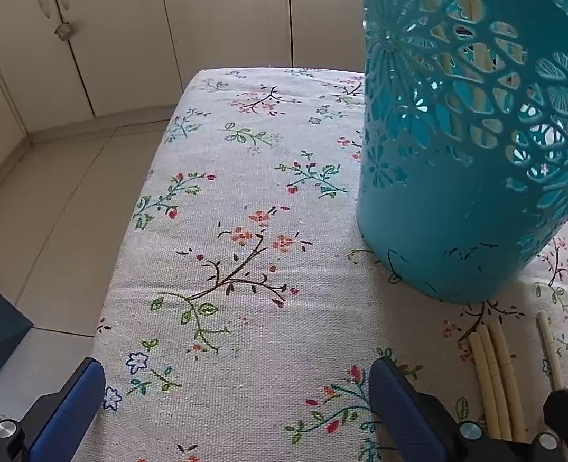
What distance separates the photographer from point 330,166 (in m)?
0.205

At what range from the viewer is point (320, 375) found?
11.7 cm

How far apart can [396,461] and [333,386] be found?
0.040 metres

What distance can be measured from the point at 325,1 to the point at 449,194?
3.254 feet

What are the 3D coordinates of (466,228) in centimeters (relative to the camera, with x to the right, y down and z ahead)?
(6.8, -0.3, 10.8)

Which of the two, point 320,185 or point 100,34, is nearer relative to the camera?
point 320,185

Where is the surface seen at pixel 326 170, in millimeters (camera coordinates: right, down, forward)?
(27, -38, 201)

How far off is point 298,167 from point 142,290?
11.8 cm

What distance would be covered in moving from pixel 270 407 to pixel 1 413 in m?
0.729

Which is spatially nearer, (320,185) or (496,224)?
(496,224)

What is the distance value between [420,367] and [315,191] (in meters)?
0.111

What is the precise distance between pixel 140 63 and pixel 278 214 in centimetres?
106.4

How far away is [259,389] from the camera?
0.112 m

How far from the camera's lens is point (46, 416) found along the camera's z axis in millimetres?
60

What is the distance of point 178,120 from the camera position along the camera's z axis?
0.242 metres

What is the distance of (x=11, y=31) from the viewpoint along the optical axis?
0.712m

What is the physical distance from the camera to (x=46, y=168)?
0.985 m

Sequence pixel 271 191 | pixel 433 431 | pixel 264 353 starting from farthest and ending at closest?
pixel 271 191 → pixel 264 353 → pixel 433 431

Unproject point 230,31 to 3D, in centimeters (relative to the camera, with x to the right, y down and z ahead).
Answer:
(-14.0, -63.6, 88.8)

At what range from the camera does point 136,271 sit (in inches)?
5.72

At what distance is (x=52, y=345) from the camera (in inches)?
21.33

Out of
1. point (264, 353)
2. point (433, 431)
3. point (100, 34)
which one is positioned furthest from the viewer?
point (100, 34)

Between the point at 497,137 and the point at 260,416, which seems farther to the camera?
the point at 260,416
